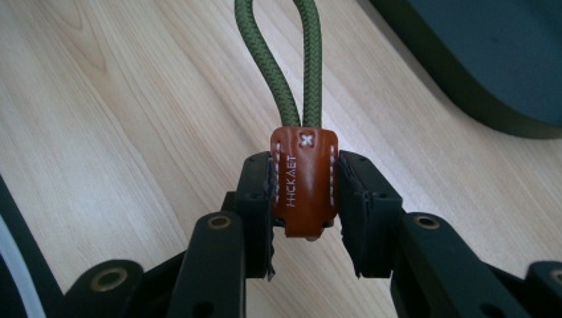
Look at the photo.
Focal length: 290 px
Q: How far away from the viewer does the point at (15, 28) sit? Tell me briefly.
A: About 21.6 centimetres.
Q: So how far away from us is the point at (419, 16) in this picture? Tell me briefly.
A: It's 17.2 centimetres away.
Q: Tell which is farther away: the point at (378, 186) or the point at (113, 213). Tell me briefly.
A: The point at (113, 213), I'd say.
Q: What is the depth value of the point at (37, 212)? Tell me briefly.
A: I'd say 19.6 centimetres.
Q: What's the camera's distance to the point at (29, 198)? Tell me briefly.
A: The depth is 19.7 centimetres.
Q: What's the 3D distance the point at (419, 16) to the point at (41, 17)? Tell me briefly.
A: Just about 26.9 centimetres.
